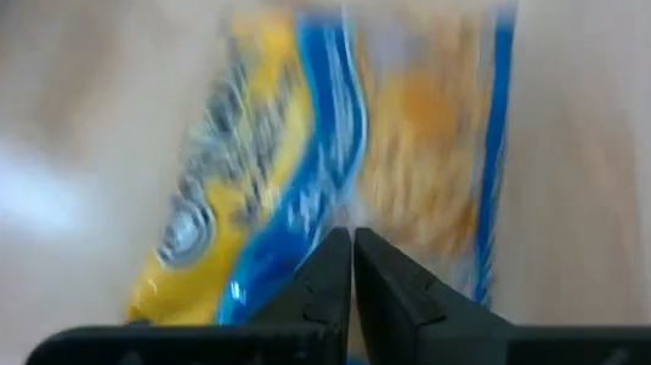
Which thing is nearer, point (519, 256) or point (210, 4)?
point (519, 256)

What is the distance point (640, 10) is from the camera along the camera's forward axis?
15.1 centimetres

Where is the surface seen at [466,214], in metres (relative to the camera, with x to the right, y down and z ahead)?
(0.046, 0.010, 0.130)

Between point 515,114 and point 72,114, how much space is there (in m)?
0.19

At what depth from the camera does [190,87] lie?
6.89 inches

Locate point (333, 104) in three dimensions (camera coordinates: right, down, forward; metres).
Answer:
(0.003, -0.027, 0.135)

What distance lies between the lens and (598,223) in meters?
0.13

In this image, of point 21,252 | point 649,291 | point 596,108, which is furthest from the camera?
point 21,252

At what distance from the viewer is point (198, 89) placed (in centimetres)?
17.4

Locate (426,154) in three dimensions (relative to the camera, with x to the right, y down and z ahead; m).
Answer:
(0.033, -0.009, 0.131)

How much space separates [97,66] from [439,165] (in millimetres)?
168

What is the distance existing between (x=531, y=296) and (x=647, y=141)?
68 millimetres

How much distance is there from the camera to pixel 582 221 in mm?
131

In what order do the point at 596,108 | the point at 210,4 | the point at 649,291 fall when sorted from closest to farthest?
the point at 649,291
the point at 596,108
the point at 210,4

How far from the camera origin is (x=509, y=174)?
138mm

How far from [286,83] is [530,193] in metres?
0.09

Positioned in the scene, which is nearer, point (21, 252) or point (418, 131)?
point (418, 131)

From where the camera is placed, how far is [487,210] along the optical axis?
0.13m

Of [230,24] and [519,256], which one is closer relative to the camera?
[519,256]

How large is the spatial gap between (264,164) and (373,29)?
6.1cm

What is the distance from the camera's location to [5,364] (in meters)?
0.15

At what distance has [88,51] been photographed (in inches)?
7.59

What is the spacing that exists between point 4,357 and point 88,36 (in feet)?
0.49
